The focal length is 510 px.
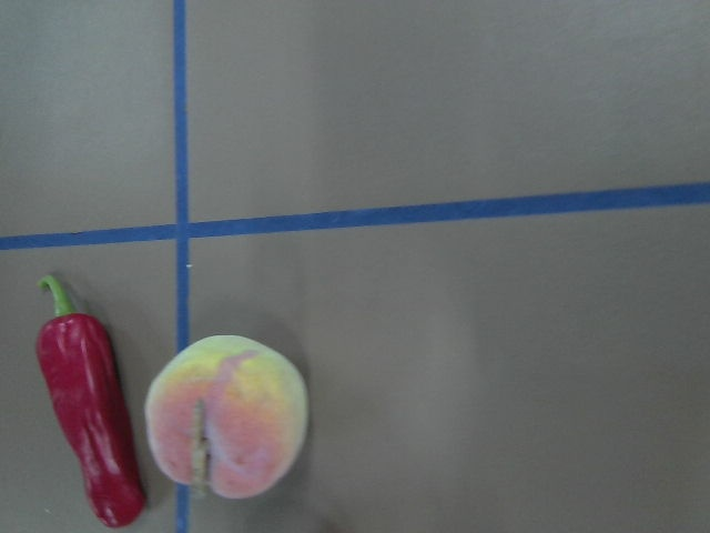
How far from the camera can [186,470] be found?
25.5 centimetres

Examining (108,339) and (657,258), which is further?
(108,339)

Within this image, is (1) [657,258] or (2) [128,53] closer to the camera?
(1) [657,258]

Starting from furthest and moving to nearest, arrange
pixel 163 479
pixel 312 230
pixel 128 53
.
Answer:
pixel 128 53, pixel 163 479, pixel 312 230

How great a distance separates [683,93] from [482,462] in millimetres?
207

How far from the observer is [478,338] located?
0.271 metres

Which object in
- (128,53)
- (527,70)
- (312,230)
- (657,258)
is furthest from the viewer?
(128,53)

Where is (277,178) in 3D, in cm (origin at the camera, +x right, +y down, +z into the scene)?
(-4.8, -5.3, 31.7)

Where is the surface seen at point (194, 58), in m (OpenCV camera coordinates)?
(-0.108, -0.139, 0.343)

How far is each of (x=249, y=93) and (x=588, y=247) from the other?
222 mm

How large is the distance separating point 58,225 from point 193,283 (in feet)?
0.425

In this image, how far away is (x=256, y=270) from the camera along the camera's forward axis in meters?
0.319

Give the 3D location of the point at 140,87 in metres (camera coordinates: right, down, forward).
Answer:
(-0.151, -0.124, 0.358)

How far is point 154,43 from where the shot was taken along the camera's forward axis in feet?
1.168

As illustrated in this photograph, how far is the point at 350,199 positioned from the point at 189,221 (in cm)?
11.4

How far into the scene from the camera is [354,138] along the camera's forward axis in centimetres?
30.0

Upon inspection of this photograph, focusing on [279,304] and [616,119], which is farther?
[279,304]

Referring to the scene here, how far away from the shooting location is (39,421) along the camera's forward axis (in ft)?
1.236

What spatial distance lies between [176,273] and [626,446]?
0.278 meters

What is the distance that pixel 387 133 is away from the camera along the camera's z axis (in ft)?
0.963

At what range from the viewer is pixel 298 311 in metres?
0.307

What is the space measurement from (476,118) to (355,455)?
0.199m

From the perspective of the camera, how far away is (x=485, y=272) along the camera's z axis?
0.271 m
